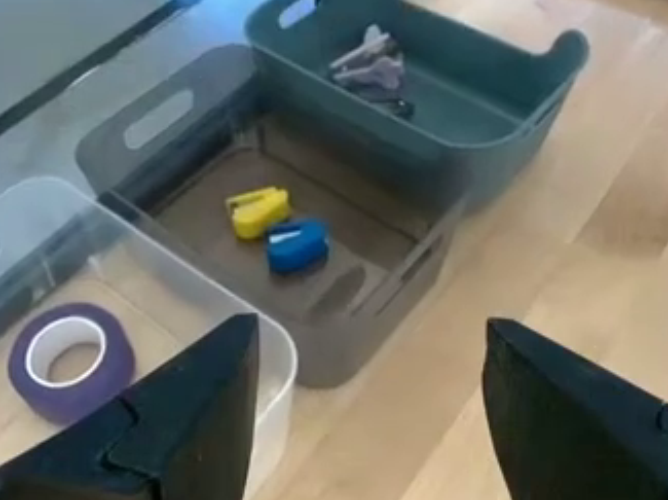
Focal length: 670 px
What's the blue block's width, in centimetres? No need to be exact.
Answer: 4 centimetres
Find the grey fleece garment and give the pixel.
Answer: not in the image
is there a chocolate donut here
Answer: no
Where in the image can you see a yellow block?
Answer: x=255, y=212
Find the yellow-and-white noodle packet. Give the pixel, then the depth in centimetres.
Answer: not in this picture
